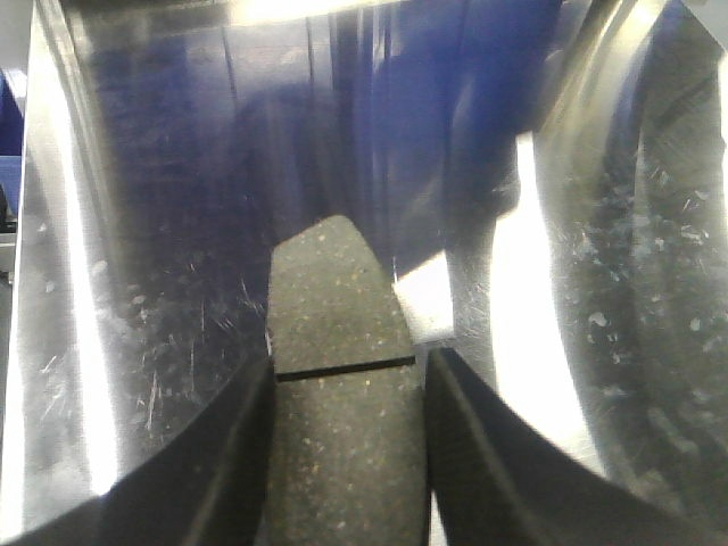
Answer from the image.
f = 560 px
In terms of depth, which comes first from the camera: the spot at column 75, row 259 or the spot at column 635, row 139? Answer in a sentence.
Looking at the spot at column 75, row 259 and the spot at column 635, row 139, the camera sits closer to the spot at column 75, row 259.
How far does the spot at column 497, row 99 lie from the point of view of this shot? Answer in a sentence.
The range from the camera to the spot at column 497, row 99 is 45.1 cm.
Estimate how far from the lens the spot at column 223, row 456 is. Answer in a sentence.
The z-distance from the camera to the spot at column 223, row 456 is 7.8 cm.
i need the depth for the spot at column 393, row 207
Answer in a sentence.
The range from the camera to the spot at column 393, row 207 is 37.8 cm.
